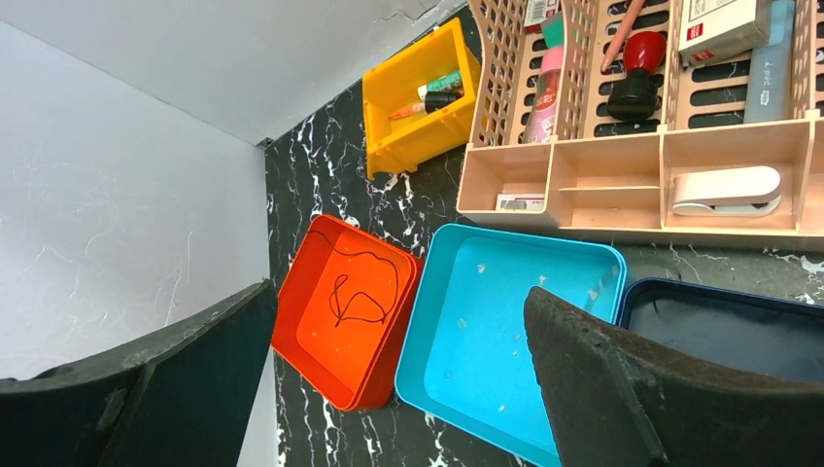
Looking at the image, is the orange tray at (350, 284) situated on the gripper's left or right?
Hmm, left.
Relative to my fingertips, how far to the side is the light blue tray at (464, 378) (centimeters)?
Just about 6.5 cm right.
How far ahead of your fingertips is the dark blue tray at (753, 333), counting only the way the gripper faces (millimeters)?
Still 62 mm.
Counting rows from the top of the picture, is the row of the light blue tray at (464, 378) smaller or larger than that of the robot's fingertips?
The row number is larger for the light blue tray at (464, 378).
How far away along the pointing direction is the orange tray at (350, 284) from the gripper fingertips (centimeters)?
Close to 22.6 cm.
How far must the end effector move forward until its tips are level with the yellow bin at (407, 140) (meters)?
Close to 0.314 m.
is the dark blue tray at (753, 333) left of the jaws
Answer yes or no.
No
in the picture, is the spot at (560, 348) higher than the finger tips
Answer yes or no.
No.
